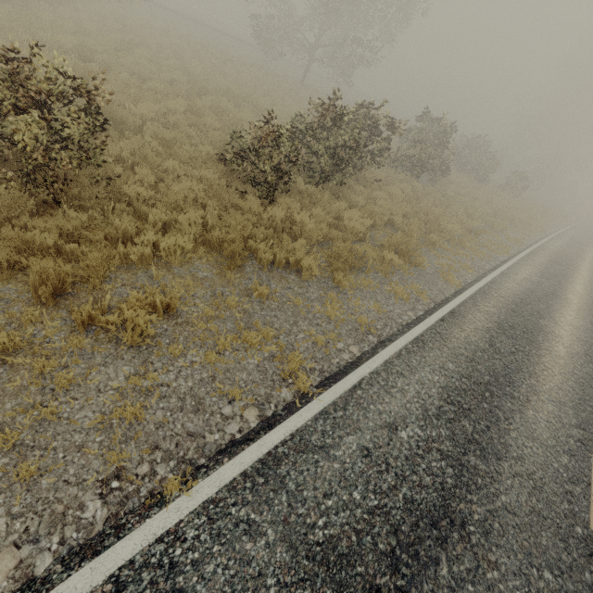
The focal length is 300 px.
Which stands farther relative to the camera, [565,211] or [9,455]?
[565,211]

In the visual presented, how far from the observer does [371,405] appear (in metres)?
4.43

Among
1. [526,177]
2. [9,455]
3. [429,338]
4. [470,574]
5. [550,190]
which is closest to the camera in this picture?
[9,455]

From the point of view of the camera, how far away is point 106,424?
3174mm

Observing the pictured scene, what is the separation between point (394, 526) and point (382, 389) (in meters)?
1.83

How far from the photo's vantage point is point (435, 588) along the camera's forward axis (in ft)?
9.77

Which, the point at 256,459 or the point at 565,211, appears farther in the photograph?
the point at 565,211

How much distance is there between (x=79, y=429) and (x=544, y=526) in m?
5.85

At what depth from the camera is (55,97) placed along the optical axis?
5.05m

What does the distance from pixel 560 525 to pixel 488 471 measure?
104 centimetres

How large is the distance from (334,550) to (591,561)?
12.0 feet

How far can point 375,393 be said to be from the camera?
183 inches

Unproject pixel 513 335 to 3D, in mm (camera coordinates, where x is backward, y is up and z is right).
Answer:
(-7691, -1022, 5636)

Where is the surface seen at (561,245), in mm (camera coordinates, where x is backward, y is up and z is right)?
(-20094, 3485, 17927)

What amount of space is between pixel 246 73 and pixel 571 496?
2749cm

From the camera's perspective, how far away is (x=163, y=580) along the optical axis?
239 centimetres

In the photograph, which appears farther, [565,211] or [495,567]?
[565,211]

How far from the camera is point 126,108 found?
9.32 m

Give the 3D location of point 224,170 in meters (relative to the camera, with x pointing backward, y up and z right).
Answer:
(-8.02, 3.40, -1.94)

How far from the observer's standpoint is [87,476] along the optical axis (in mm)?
2816

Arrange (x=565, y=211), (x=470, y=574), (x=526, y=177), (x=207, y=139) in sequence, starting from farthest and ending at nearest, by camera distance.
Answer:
(x=565, y=211) > (x=526, y=177) > (x=207, y=139) > (x=470, y=574)

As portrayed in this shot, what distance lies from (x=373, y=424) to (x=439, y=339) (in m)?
3.10

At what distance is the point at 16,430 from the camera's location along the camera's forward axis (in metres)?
2.87
